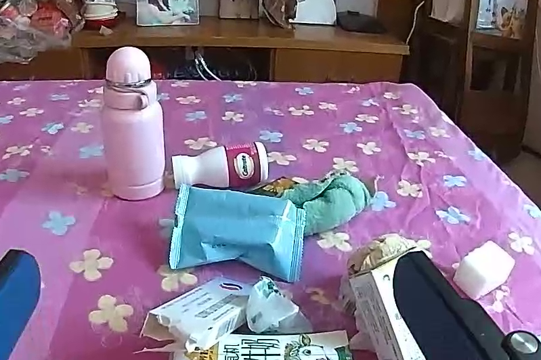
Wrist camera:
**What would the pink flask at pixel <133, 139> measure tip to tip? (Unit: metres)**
0.172

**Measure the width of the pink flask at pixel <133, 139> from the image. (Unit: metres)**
0.066

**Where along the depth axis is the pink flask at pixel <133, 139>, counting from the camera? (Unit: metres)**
0.440

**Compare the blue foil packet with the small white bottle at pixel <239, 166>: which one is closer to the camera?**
blue foil packet

